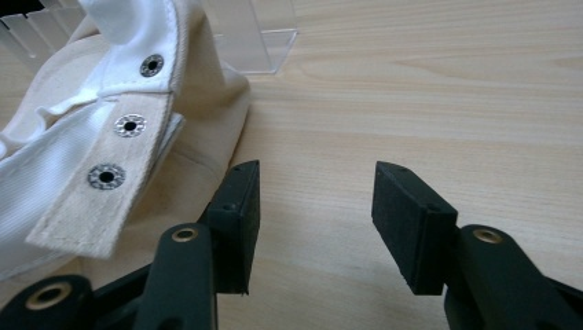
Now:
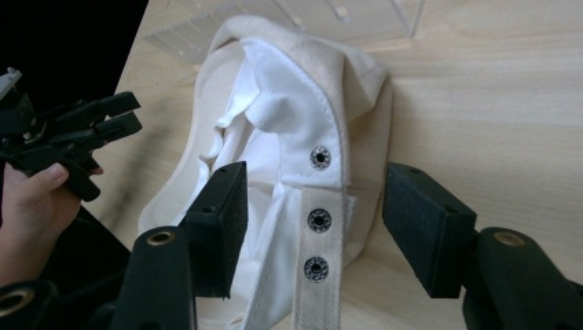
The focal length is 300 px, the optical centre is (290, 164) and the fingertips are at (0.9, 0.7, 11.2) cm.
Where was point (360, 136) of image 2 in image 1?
[209, 119]
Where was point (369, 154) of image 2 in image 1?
[214, 135]
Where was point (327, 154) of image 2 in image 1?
[161, 60]
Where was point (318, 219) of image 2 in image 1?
[129, 124]
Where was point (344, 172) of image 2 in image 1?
[175, 76]
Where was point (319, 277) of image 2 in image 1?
[108, 187]
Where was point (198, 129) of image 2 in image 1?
[24, 118]
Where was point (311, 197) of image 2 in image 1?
[128, 103]
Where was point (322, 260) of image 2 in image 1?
[119, 169]
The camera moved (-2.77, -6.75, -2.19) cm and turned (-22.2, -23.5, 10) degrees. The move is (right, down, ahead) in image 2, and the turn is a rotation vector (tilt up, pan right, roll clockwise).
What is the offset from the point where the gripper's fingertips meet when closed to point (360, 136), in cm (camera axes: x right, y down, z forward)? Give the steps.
Same point in image 1: (209, 119)
Lens distortion: small
Without the rotation = (209, 119) rotated by (22.2, 23.5, -10) degrees = (314, -5)
Disparity in y = -5 - 136 = -141 px
Pixels from centre = -5 - 164 = -169 px
Depth = (focal length * move down - pixels from centre * move ahead) / disparity = (300 * (-6.75) - (-169) * (-2.19)) / (-141) = (-2025 - 370.11) / (-141) = -2395.11 / (-141) = 17.0 cm
Right of the camera = (x - centre x) * depth / focal length = (360 - 290) * 17.0 / 300 = 4.0 cm
Down from the camera = (y - centre y) * depth / focal length = (136 - 164) * 17.0 / 300 = -1.6 cm
From the fingertips = (right, down, depth) - fingertips = (4.0, -1.6, 17.0) - (0.9, 0.7, 11.2) = (3.1, -2.3, 5.8) cm
If I closed now, would that point be between the fingertips? no
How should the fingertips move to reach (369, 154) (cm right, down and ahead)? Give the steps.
Same point in image 1: (214, 135)
Lens distortion: small
Without the rotation = (214, 135) rotated by (22.2, 23.5, -10) degrees = (323, 12)
Disparity in y = 12 - 154 = -142 px
Pixels from centre = 12 - 164 = -152 px
Depth = (focal length * move down - pixels from centre * move ahead) / disparity = (300 * (-6.75) - (-152) * (-2.19)) / (-142) = (-2025 - 332.88) / (-142) = -2357.88 / (-142) = 16.6 cm
Right of the camera = (x - centre x) * depth / focal length = (369 - 290) * 16.6 / 300 = 4.4 cm
Down from the camera = (y - centre y) * depth / focal length = (154 - 164) * 16.6 / 300 = -0.6 cm
From the fingertips = (right, down, depth) - fingertips = (4.4, -0.6, 16.6) - (0.9, 0.7, 11.2) = (3.5, -1.3, 5.4) cm
If I closed now, would that point be between the fingertips? no
